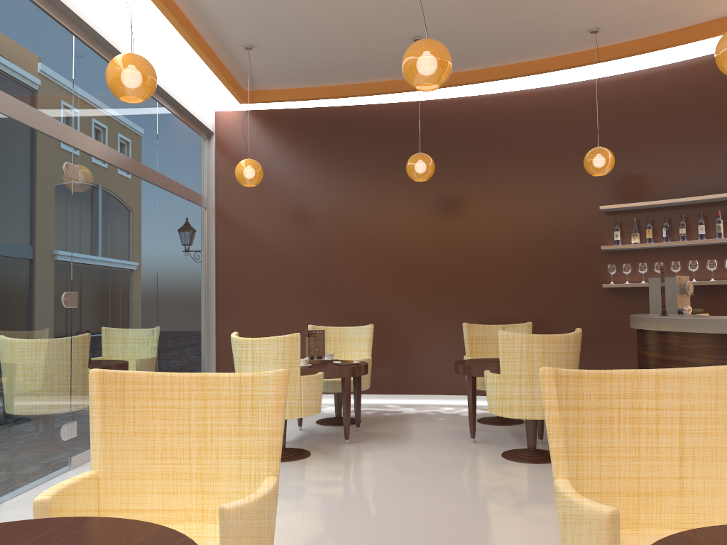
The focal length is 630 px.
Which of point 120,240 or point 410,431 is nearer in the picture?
point 120,240

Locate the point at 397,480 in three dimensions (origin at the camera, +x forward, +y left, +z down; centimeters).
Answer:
(438, -23, 145)

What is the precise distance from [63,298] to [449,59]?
3298 millimetres

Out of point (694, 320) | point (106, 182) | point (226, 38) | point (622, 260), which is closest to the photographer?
point (694, 320)

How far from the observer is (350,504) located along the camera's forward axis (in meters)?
3.87

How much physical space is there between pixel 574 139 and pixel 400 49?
231cm

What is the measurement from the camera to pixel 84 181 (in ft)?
16.7

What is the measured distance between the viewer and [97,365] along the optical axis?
5249 millimetres

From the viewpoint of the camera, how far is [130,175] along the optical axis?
234 inches

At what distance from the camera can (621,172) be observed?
23.3 ft

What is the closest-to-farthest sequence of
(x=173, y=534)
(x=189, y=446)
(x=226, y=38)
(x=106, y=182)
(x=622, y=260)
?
(x=173, y=534)
(x=189, y=446)
(x=106, y=182)
(x=226, y=38)
(x=622, y=260)

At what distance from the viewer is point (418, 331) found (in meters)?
7.85

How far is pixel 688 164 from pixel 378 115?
3.65 m

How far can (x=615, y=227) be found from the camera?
6.98 metres

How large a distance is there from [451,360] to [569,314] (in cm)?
149

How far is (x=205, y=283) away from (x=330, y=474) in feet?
13.5

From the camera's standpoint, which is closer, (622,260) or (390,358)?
(622,260)

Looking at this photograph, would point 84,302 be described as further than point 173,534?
Yes

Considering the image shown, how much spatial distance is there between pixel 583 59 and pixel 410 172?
244cm

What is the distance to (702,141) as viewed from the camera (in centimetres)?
664

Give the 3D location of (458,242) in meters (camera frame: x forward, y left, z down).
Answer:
(7.79, -1.18, -0.37)

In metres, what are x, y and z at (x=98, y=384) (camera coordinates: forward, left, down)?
(2.19, 0.92, 0.39)

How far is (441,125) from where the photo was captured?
25.9ft
